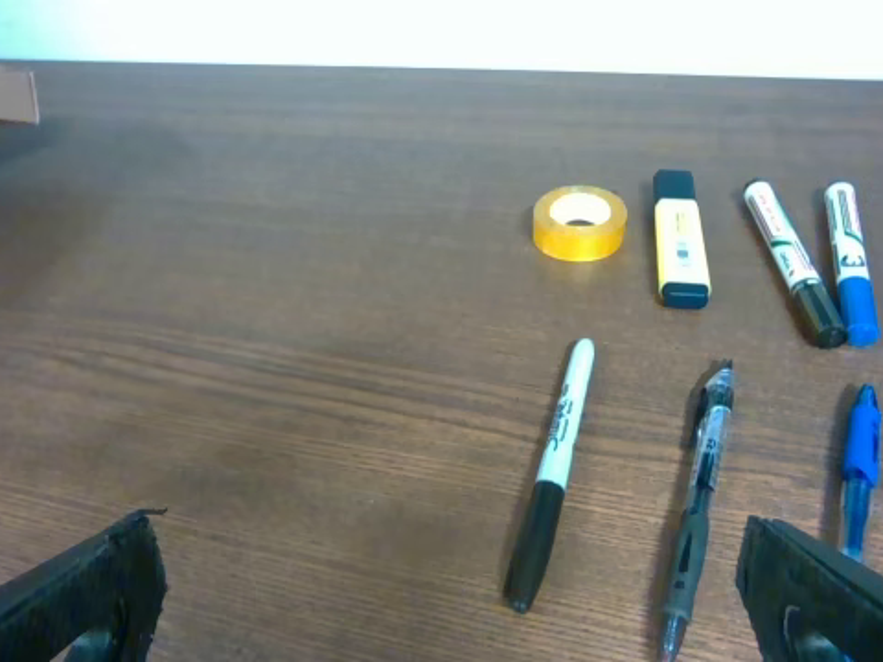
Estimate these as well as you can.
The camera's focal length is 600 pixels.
- Measuring sideways from the blue-capped marker at column 856, row 291, which edge of the frame, left or right, could a ruler reach only in the longest distance?
= left
- Assuming the lens faces south, is the blue-capped marker at column 856, row 291 west or east of the tape roll at column 582, row 214?
= west
- If the image centre were the origin and the x-axis pointed left, would the tape roll at column 582, row 214's x value be positive or negative?
= negative
